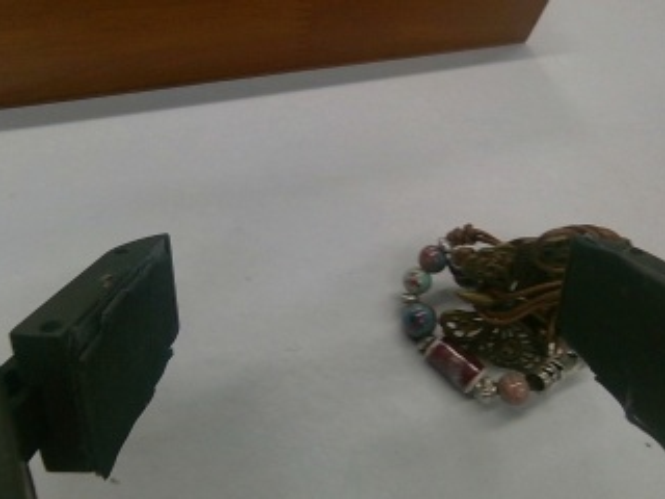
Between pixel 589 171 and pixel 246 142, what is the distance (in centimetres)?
13.6

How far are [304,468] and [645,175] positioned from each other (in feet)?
0.580

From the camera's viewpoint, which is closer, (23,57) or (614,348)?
(614,348)

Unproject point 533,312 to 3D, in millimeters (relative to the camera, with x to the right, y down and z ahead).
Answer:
(52, 17, 119)

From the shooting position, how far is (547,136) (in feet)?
0.632

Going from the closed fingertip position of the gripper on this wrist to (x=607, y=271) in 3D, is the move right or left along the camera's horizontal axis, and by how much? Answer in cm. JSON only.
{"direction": "right", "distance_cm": 4.2}

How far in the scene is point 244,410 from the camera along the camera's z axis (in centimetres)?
11.3

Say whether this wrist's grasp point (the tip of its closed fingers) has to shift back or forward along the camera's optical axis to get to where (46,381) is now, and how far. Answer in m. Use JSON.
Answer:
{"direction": "back", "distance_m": 0.054}

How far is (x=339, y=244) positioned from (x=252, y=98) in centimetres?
7.7

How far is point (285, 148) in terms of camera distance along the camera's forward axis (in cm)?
16.7

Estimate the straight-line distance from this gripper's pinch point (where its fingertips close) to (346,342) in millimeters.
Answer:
29

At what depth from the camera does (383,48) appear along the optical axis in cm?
20.1

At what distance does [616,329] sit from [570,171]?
120 mm

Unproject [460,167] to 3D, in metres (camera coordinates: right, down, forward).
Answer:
(0.049, -0.032, 0.174)

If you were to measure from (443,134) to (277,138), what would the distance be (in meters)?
0.068

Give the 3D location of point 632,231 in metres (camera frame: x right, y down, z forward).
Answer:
(0.110, -0.007, 0.167)

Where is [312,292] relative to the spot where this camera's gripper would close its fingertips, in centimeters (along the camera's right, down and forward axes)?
(-1.3, 1.1, 2.3)

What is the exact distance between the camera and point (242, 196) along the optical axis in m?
0.152

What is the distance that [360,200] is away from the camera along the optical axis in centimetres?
15.8

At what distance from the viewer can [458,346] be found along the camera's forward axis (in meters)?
0.125

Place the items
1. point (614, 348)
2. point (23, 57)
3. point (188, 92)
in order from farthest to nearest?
point (188, 92) → point (23, 57) → point (614, 348)

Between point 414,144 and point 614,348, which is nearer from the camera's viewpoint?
point 614,348

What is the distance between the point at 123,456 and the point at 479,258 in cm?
9.9

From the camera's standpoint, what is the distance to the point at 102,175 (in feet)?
0.490

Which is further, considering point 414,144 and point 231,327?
point 414,144

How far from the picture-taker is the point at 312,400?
11.7 cm

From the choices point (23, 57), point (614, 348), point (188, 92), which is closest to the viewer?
point (614, 348)
